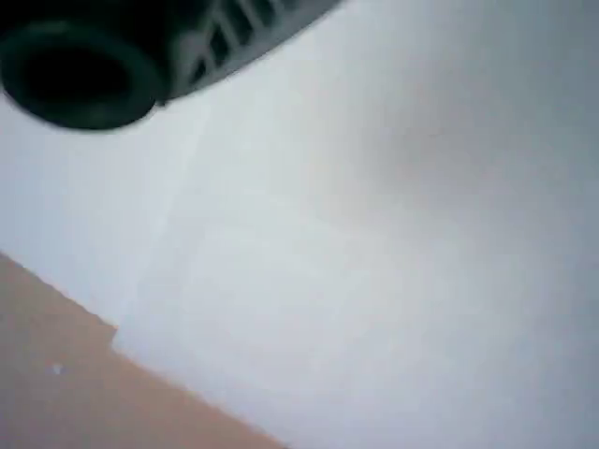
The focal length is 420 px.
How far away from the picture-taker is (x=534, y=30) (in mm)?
116

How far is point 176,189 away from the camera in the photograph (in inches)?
7.23

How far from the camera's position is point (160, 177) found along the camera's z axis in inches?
7.19

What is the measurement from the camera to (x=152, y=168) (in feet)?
0.596

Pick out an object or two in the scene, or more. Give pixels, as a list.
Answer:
- black cylindrical sleeve [79,75]
